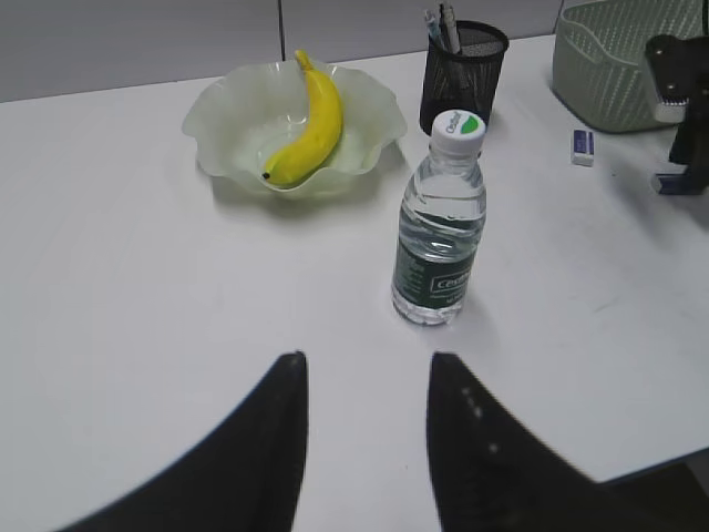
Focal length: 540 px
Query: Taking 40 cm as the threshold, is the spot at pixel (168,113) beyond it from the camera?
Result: yes
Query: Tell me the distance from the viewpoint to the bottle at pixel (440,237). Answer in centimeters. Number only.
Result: 36
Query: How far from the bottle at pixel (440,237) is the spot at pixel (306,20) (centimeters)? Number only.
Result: 43
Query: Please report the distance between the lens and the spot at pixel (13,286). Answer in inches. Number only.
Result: 18
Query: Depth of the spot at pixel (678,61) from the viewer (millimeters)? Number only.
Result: 439
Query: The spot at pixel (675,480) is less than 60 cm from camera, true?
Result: yes
